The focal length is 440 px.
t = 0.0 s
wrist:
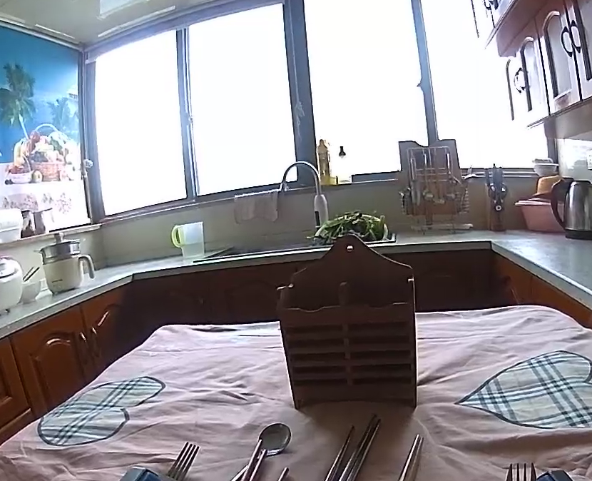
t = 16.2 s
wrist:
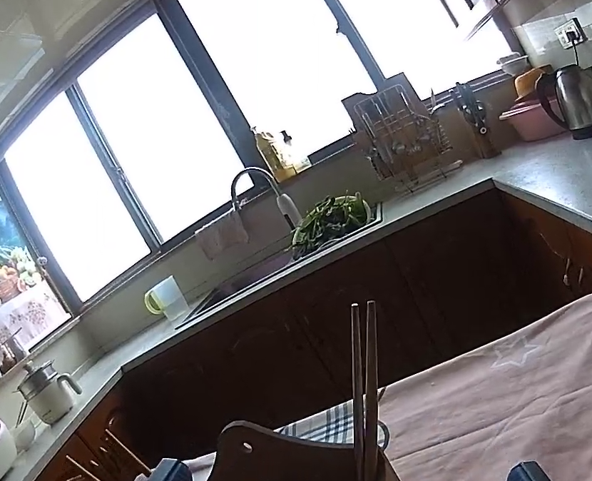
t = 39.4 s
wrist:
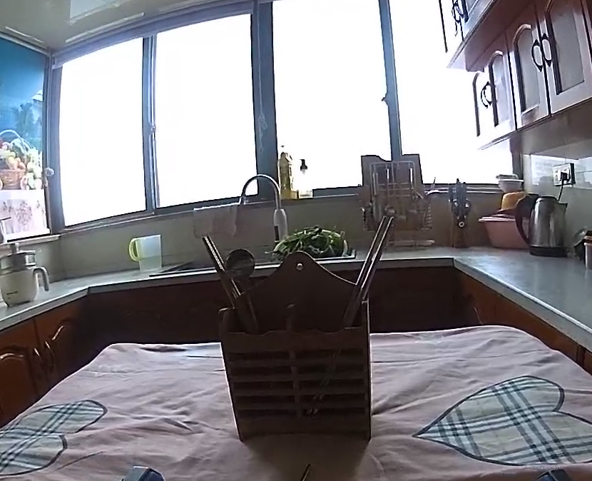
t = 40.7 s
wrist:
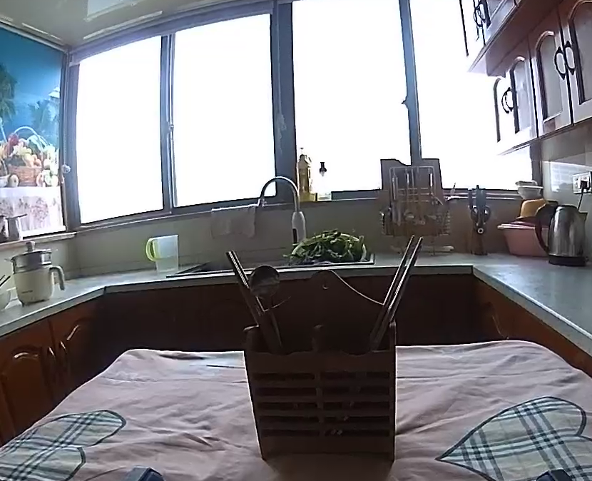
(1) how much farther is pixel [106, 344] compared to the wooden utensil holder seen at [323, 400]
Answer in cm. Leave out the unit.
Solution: 124
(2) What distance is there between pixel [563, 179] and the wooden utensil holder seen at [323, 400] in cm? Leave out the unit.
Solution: 186
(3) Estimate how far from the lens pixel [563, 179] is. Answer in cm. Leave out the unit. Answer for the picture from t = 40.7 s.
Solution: 175
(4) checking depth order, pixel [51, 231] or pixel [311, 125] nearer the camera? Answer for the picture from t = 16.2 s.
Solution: pixel [311, 125]
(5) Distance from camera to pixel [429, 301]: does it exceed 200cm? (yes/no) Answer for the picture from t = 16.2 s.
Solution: no
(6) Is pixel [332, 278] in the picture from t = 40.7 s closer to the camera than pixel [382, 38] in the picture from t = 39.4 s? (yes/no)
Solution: yes
